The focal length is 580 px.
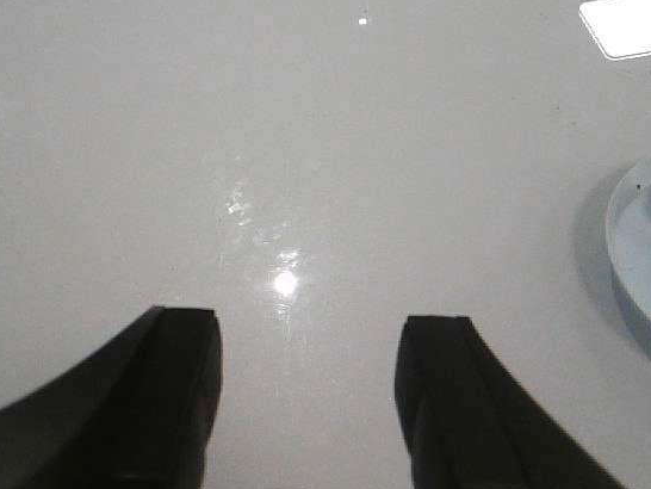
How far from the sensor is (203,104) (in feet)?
1.698

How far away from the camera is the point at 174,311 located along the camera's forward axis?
11.1 centimetres

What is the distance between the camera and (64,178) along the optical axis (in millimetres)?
485

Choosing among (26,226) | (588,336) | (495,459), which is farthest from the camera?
(26,226)

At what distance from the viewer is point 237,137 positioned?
492 mm

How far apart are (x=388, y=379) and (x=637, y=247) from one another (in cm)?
19.0

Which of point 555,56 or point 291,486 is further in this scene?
point 555,56

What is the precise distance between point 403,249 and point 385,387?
10.0 centimetres

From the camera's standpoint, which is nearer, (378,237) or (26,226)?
(378,237)

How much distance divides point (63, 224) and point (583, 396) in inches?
15.19

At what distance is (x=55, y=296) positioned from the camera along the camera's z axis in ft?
1.384

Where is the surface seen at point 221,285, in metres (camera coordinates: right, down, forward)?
(-0.074, 0.029, 0.414)

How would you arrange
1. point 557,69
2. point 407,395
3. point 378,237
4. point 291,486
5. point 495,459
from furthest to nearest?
point 557,69 → point 378,237 → point 291,486 → point 407,395 → point 495,459

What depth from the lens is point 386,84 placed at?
0.510 meters

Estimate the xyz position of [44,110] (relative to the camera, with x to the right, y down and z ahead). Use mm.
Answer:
(-260, -124, 534)

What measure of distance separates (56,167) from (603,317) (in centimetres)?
43.4

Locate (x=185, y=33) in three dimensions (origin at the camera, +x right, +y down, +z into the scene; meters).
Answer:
(-0.140, -0.211, 0.577)

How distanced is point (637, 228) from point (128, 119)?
416 mm

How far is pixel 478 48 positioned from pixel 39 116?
0.404 meters

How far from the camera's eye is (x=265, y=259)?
423mm

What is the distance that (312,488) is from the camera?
337mm

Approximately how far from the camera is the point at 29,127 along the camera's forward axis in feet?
1.715
